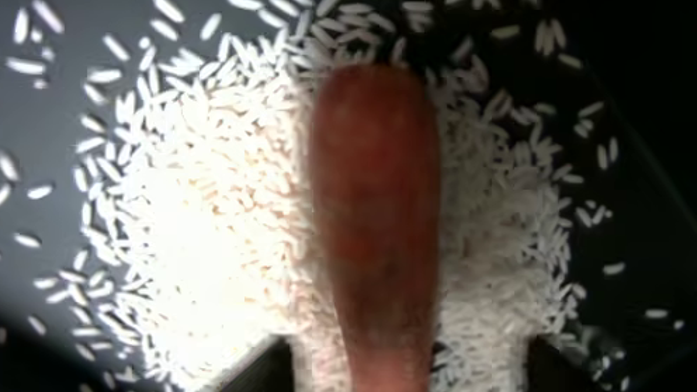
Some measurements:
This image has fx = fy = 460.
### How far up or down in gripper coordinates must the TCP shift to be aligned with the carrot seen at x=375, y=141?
Up by 0.045 meters.

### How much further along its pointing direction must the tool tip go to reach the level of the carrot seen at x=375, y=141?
0.007 meters.

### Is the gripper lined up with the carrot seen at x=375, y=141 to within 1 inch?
No.

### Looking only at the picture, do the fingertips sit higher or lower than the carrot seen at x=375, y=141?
Lower.

